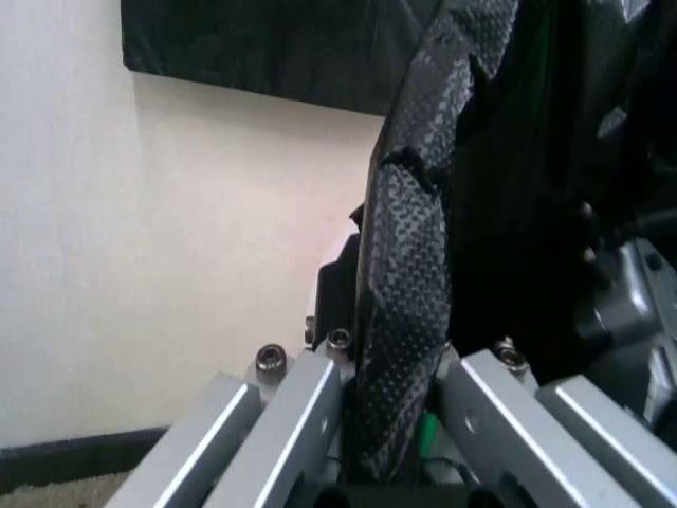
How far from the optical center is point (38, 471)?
42.2 cm

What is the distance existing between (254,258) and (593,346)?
34.8 centimetres

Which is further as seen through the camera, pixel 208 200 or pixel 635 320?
pixel 208 200

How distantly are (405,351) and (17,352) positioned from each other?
46.9cm

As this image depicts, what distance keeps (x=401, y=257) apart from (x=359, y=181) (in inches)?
13.42

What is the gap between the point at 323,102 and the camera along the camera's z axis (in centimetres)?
35.2

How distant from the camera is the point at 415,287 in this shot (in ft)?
0.277

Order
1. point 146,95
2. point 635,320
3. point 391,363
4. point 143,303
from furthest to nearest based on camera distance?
1. point 143,303
2. point 146,95
3. point 635,320
4. point 391,363

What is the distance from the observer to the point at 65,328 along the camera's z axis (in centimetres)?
37.6

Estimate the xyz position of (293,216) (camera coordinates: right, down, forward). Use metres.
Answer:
(-0.052, -0.037, 0.412)

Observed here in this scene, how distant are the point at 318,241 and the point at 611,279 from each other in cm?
32.8

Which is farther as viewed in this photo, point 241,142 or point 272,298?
point 272,298

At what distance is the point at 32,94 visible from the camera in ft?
0.960

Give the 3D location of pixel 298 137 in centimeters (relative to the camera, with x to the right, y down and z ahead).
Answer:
(-4.2, -10.0, 37.9)

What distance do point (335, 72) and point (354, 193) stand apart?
115mm

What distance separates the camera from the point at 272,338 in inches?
18.46

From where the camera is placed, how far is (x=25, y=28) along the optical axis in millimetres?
276

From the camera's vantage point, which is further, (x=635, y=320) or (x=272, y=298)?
(x=272, y=298)

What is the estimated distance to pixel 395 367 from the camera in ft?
0.275

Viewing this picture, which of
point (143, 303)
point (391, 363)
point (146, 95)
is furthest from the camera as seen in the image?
point (143, 303)

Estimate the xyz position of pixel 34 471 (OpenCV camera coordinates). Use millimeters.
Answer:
(-375, 199, 420)

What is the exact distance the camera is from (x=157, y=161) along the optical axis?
34.3cm

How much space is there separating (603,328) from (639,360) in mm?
14
